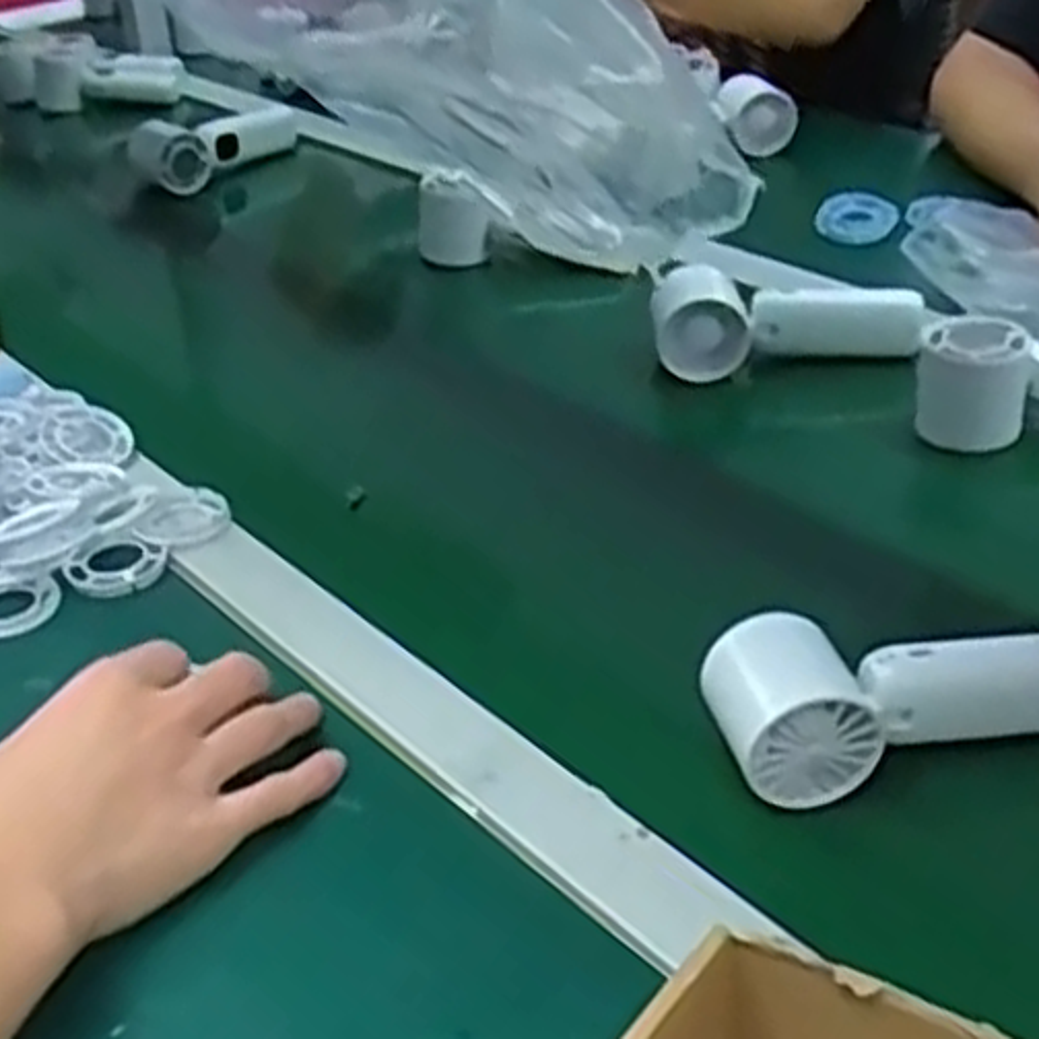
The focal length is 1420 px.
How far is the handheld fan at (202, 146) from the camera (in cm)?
127.5
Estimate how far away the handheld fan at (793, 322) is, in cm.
86.8
